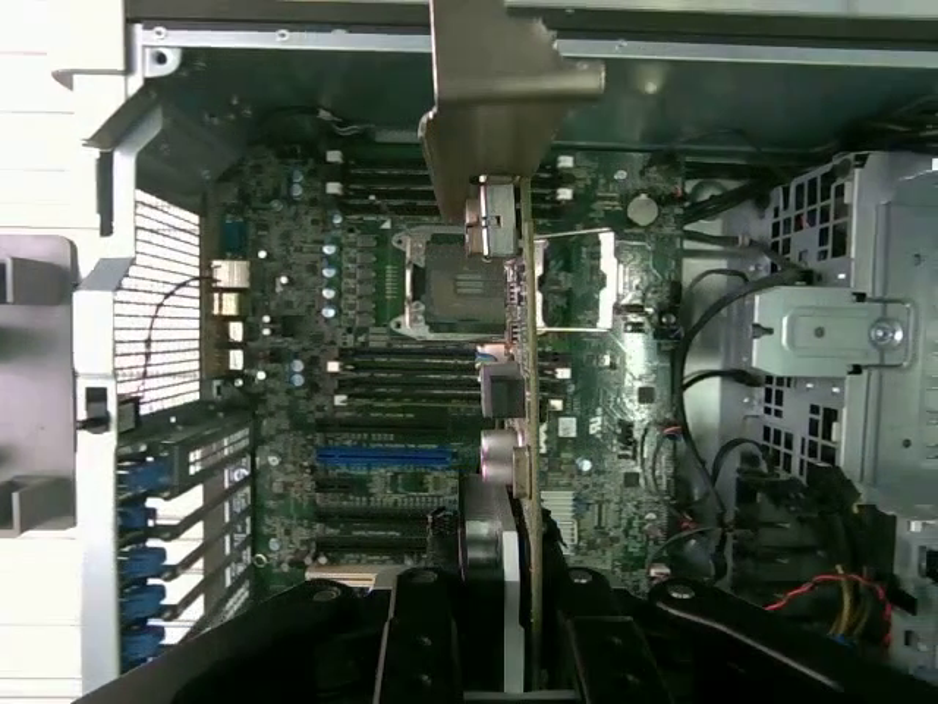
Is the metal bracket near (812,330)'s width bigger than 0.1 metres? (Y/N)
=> N
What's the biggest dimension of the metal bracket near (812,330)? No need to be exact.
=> around 0.09 metres
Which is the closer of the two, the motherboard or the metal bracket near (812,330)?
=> the metal bracket
